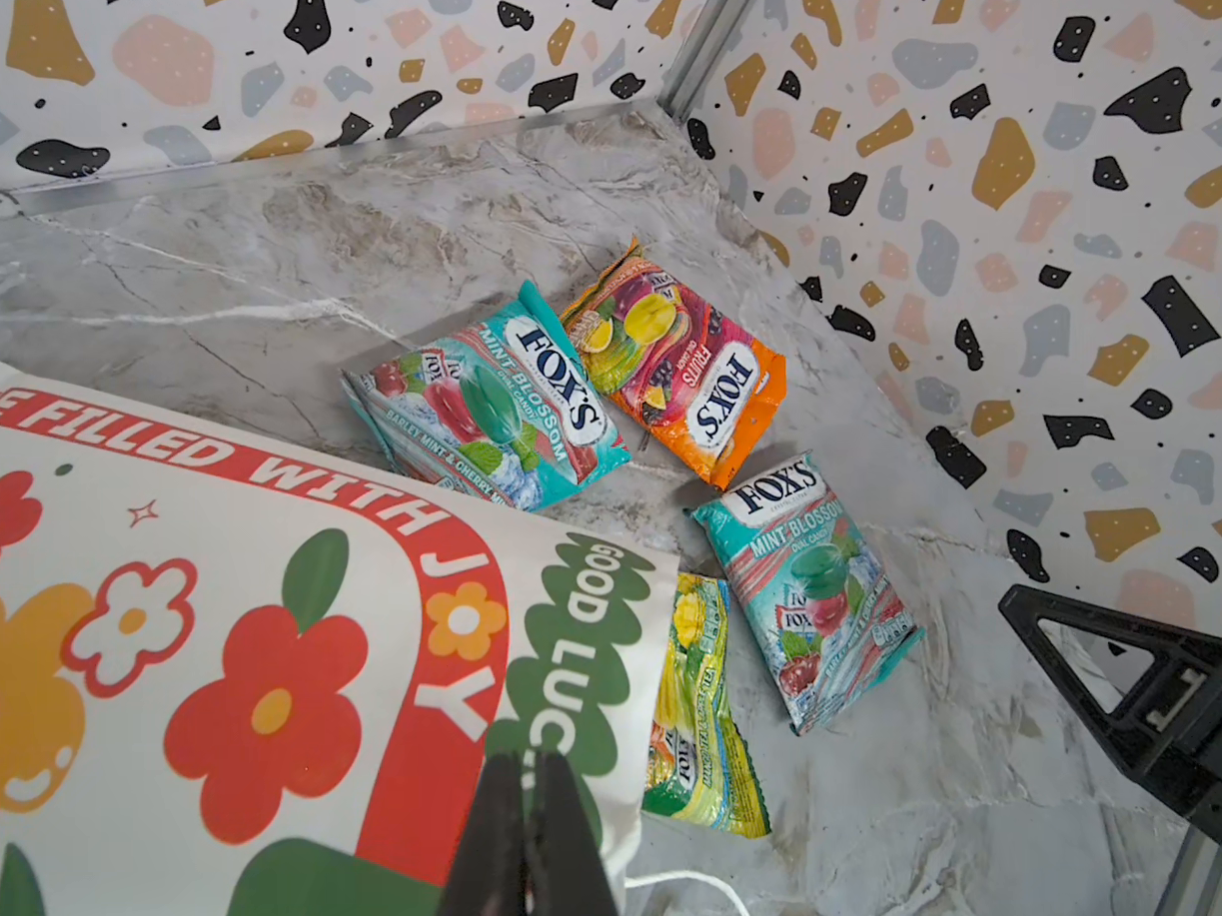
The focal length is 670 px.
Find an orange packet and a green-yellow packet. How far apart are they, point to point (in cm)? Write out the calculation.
Orange packet: pixel (678, 366), depth ~ 48.0 cm
Green-yellow packet: pixel (704, 786), depth ~ 35.1 cm
Gap across the image ~ 21.4 cm
Depth gap = 48.0 - 35.1 = 12.9 cm
Total distance = sqrt(gap across the image**2 + depth gap**2) = sqrt(21.4**2 + 12.9**2) = 25.0 cm
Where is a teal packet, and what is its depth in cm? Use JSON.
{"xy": [831, 623], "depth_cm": 43.2}
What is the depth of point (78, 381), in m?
0.367
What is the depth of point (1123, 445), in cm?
53.9
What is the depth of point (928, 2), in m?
0.542
